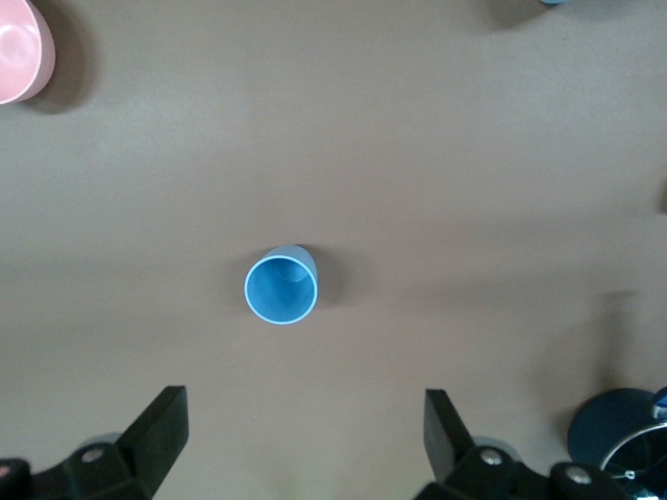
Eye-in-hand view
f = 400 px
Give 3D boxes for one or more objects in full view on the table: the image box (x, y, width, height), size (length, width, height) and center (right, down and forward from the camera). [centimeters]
blue plastic cup: [245, 245, 73, 80]; [7.8, 7.7, 10.3]; [-5.7, 3.0, 48.4] cm

